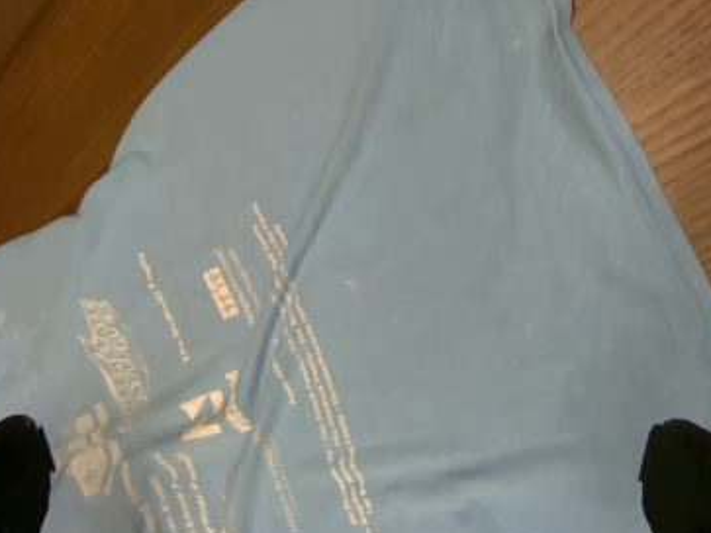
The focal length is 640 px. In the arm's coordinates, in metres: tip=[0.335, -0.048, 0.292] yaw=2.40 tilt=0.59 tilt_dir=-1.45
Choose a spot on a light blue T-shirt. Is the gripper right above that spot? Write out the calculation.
Light blue T-shirt: pixel (347, 339)
Going straight down, the gripper lands at: (587, 253)
Offset right in the picture: about -0.155 m
Offset up in the picture: about -0.069 m
Picture right, in the arm's axes = (cos(yaw), sin(yaw)) = (cos(2.40), sin(2.40)) = (-0.737, 0.675)
Picture up, in the arm's axes = (-sin(yaw), cos(yaw)) = (-0.675, -0.737)
Move = offset right * picture right + offset up * picture up = -0.155 * (-0.737, 0.675) + (-0.069) * (-0.675, -0.737) = (0.161, -0.054) m
Target = tip + move = (0.335, -0.048) + (0.161, -0.054) = (0.496, -0.102) m
Length of the move = sqrt(0.161^2 + (-0.054)^2) = 0.170 m
Lined up (within 0.02 m)? 0.170 >= 0.02, so no
